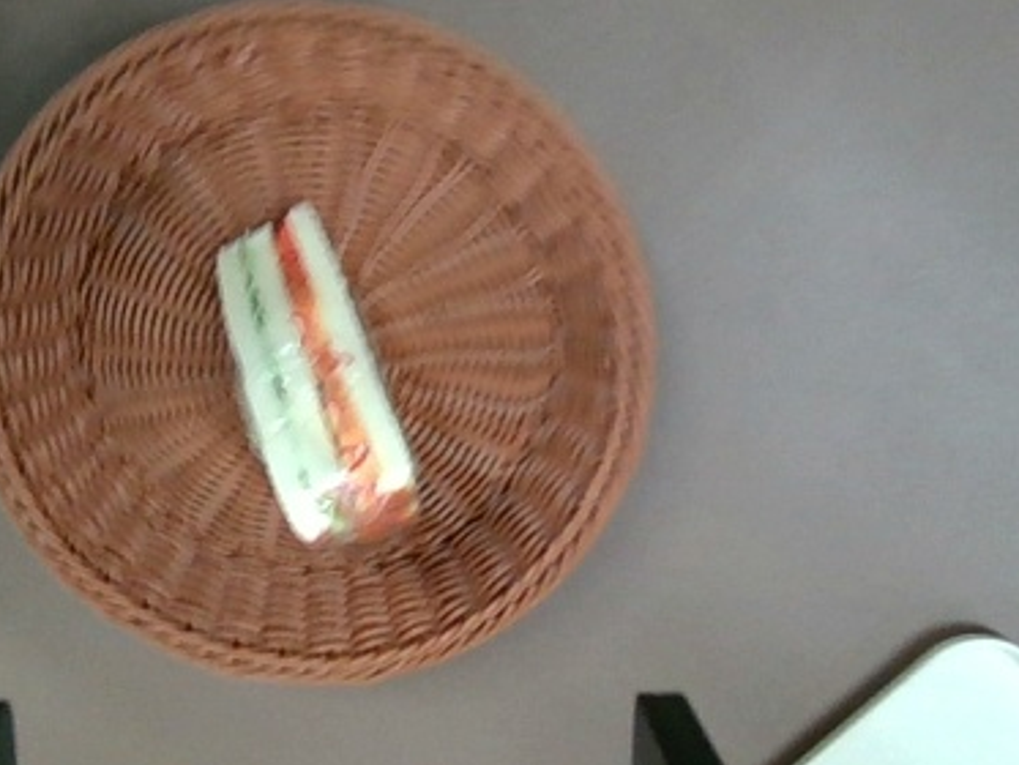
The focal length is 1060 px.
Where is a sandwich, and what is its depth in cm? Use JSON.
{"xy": [315, 378], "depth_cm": 40.6}
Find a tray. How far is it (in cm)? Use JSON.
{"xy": [1001, 758], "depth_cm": 53.5}
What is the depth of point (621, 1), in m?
0.465
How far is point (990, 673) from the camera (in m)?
0.525
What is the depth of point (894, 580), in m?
0.520
